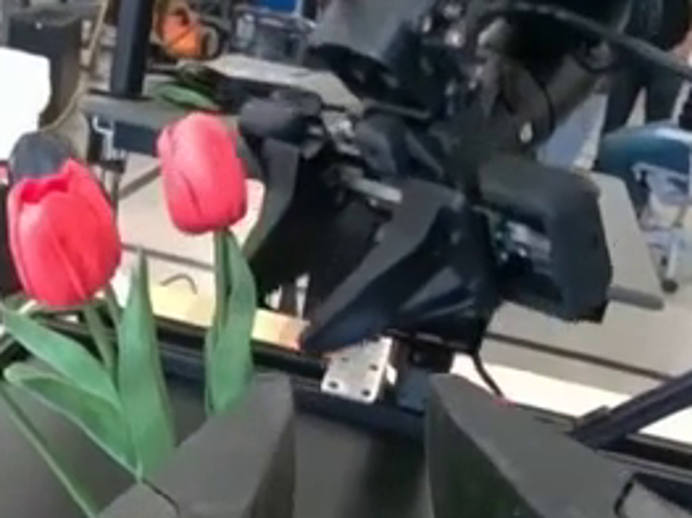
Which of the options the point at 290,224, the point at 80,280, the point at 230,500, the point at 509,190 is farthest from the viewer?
the point at 290,224

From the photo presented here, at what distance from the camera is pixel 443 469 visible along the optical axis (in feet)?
0.318

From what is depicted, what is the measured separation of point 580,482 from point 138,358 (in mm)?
244

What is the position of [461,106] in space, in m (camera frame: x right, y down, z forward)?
(0.045, -0.061, 0.344)

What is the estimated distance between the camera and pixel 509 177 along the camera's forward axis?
316mm

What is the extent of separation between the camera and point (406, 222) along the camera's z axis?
12.68 inches

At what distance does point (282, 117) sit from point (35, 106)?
3026mm

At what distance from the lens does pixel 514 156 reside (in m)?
0.358

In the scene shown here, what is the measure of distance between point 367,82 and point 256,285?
9.7 cm

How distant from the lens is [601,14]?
343 millimetres

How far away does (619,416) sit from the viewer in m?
0.739

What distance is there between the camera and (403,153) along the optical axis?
1.161 ft

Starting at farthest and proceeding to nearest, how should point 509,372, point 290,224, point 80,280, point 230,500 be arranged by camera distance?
point 509,372, point 290,224, point 80,280, point 230,500

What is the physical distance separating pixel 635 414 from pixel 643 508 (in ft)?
2.320

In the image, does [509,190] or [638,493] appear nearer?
[638,493]

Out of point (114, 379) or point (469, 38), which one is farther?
point (469, 38)

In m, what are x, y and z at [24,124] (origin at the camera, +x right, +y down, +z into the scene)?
(-1.210, -0.505, 3.128)

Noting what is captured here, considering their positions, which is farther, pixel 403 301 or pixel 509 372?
pixel 509 372

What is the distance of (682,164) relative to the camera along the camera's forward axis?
3655mm

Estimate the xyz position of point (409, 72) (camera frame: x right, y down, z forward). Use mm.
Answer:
(24, -72, 332)

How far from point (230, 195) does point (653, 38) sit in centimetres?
18.4

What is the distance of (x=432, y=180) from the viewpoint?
0.346m
